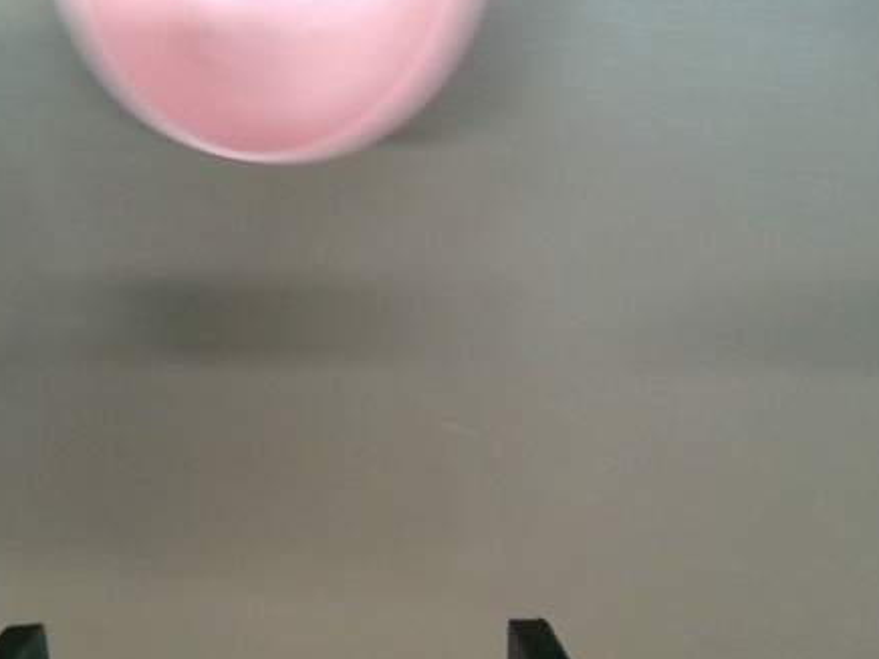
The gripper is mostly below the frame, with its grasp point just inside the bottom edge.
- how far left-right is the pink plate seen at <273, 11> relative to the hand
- Left by 1.0 centimeters
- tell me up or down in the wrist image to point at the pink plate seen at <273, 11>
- Up
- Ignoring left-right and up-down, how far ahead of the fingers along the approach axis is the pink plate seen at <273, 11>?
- 14.3 centimeters
